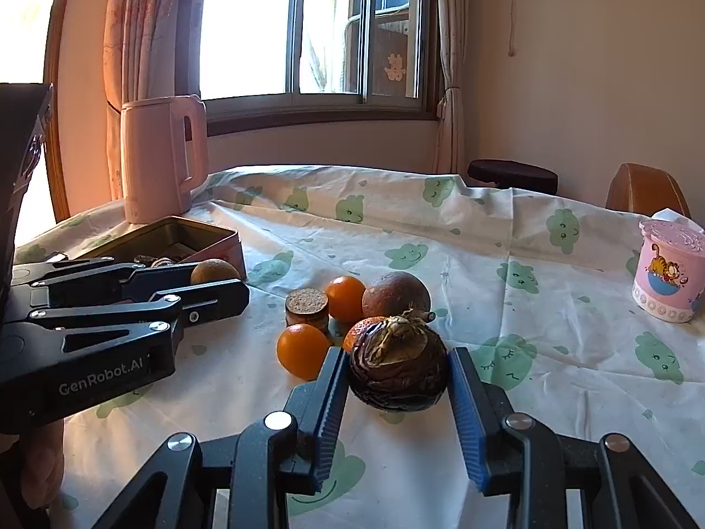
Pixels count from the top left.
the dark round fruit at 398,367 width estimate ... 3.4 cm.
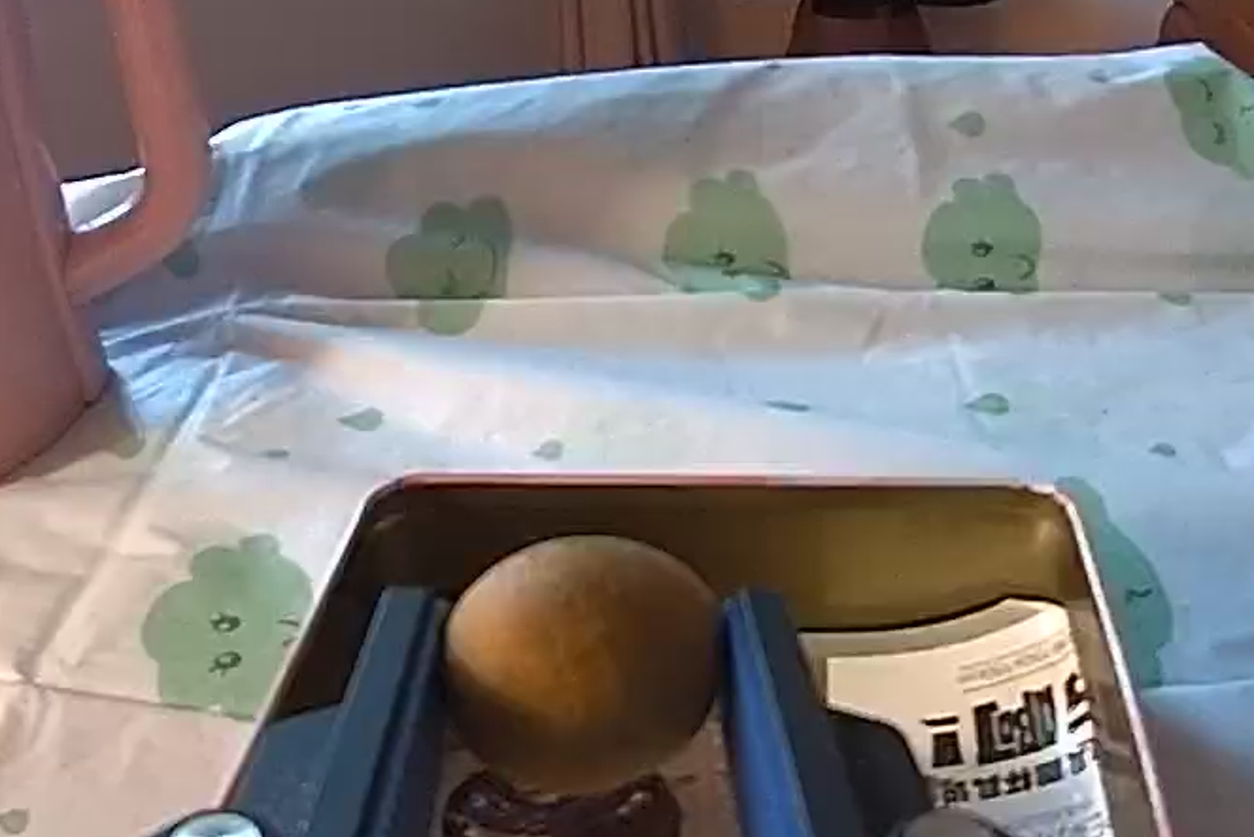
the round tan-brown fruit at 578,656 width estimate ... 2.6 cm.
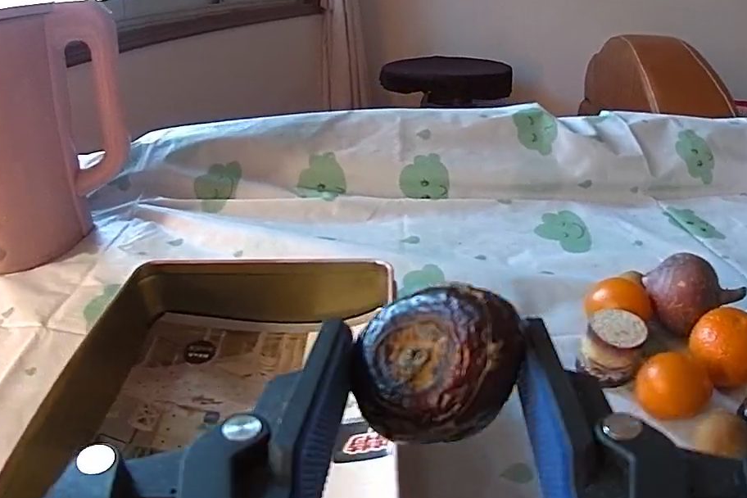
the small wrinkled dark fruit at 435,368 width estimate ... 3.7 cm.
